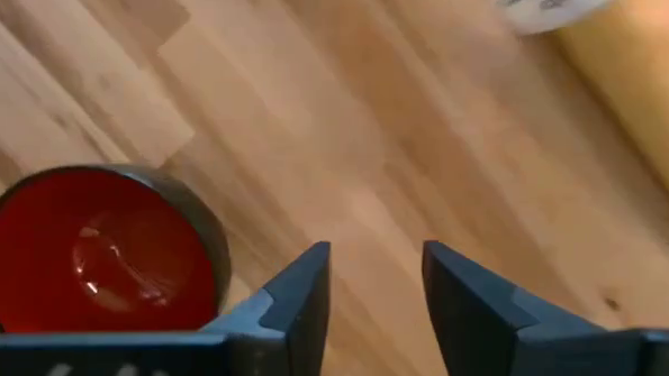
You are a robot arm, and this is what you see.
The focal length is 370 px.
[INFO] camera depth of pixel (245,240): 234 mm
[INFO] pixel (260,16) distance from lens: 208 mm
[INFO] 3D distance between pixel (166,10) and pixel (351,331): 226 mm
[INFO] point-to-point distance pixel (362,170)–pixel (245,240): 87 mm
[INFO] viewer distance to pixel (362,170): 222 mm
[INFO] pixel (166,10) distance from viewpoint: 211 mm
